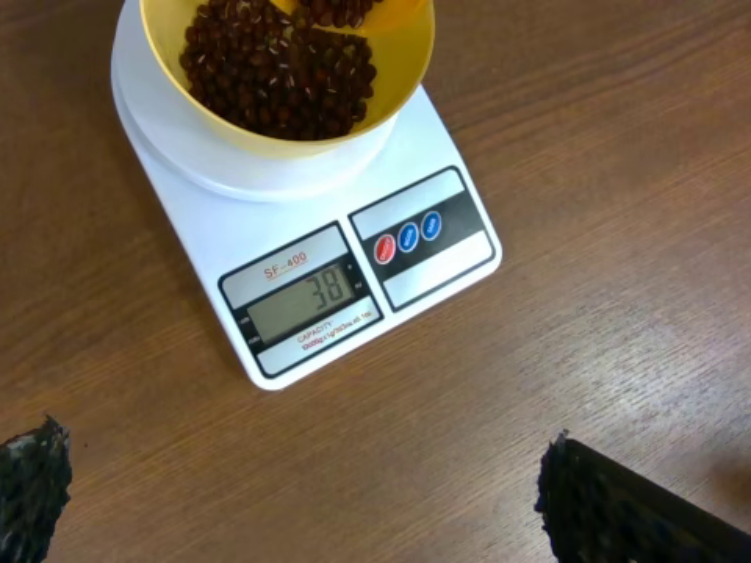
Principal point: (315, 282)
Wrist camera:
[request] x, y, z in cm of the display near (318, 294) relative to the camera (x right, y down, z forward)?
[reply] (0.2, 0.6, 25.5)
